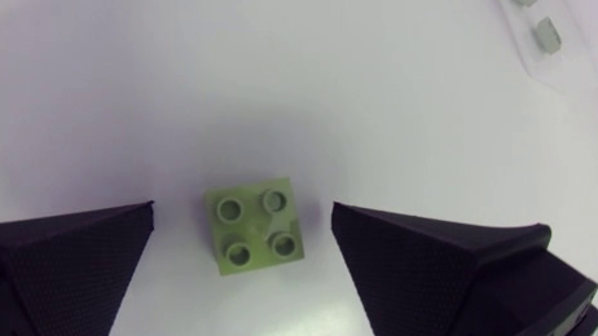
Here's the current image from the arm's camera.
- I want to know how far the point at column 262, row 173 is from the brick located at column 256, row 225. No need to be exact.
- 26 mm
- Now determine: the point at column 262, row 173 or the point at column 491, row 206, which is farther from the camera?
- the point at column 491, row 206
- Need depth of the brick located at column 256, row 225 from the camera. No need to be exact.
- 105 mm
